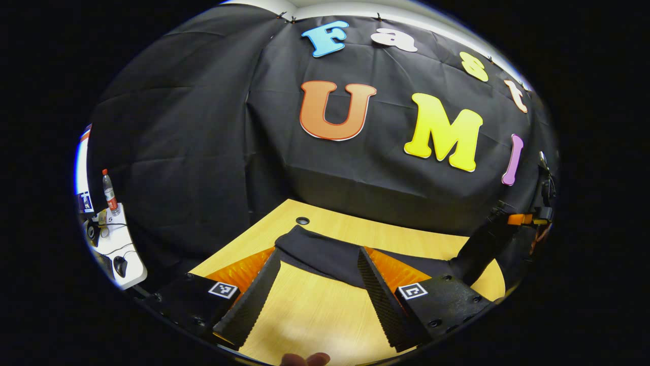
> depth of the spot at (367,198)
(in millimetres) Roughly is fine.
657 mm
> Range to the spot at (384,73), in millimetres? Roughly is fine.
490 mm
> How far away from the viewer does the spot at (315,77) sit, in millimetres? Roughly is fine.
569 mm
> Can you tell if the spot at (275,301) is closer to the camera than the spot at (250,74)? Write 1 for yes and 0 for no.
1
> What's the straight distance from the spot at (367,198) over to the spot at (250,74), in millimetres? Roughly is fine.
874 mm
